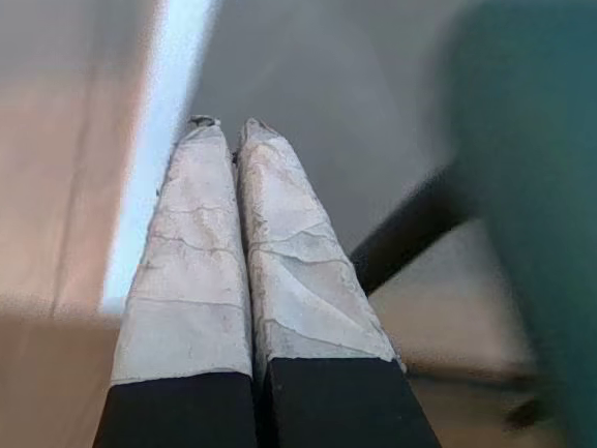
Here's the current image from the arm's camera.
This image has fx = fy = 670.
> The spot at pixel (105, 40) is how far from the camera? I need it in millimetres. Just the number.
1233
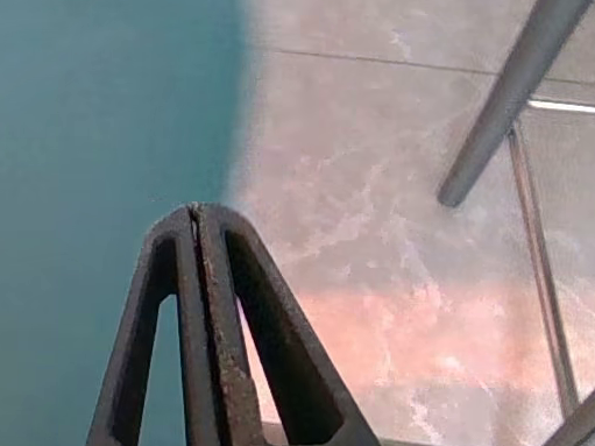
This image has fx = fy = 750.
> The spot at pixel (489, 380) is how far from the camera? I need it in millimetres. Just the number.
914
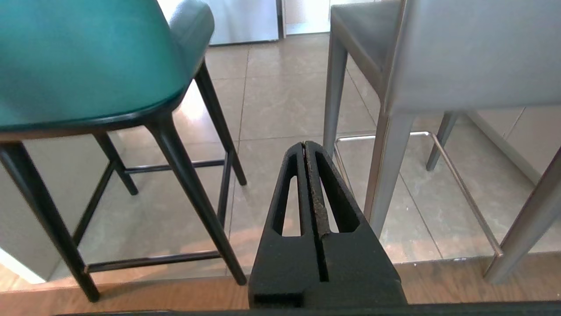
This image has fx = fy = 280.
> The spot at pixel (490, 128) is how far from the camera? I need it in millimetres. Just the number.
1092
